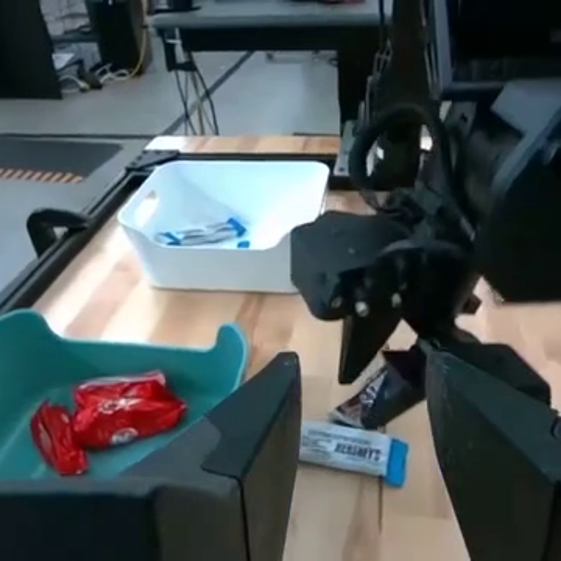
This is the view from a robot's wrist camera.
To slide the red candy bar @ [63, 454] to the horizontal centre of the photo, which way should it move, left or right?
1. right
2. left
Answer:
1.
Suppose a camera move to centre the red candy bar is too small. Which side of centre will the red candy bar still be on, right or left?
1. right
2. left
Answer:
2.
